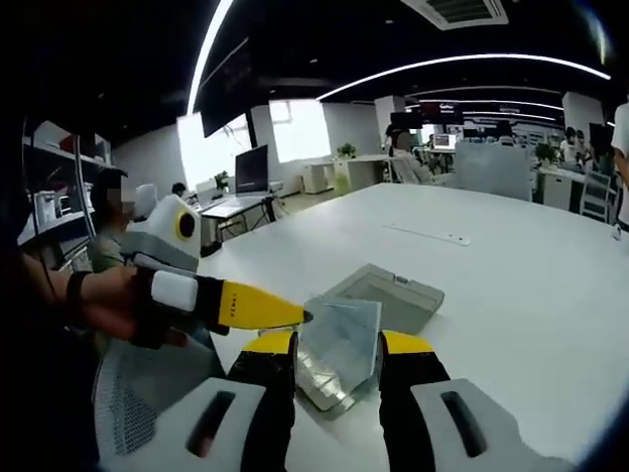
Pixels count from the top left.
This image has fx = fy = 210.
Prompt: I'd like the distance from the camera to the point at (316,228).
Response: 76 centimetres

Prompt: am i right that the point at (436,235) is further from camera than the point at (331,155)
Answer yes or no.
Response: no

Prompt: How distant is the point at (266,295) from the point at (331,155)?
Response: 572 centimetres

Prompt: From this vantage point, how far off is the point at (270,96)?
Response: 424 centimetres

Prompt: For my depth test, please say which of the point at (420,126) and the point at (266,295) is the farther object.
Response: the point at (420,126)

